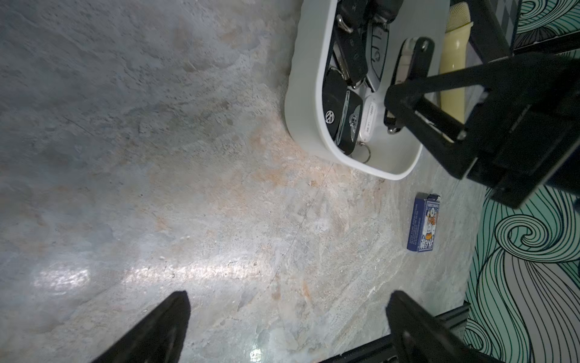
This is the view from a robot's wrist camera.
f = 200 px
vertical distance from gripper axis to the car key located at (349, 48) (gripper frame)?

Up: 11 cm.

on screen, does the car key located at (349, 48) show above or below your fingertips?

Above.

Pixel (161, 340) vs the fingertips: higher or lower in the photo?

Lower.

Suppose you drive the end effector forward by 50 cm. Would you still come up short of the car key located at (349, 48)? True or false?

False.

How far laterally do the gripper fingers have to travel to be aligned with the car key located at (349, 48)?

Right: 7 cm.

